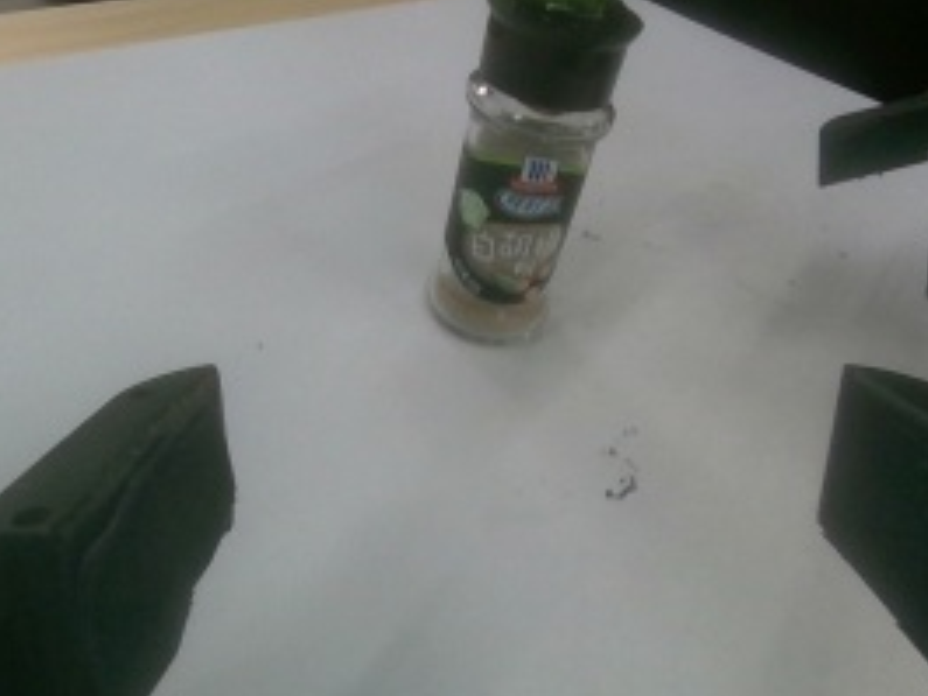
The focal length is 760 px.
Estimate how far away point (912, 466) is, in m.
0.081
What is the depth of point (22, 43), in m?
0.386
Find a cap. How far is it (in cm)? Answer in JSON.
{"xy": [562, 29], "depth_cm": 18.5}
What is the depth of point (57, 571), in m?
0.060
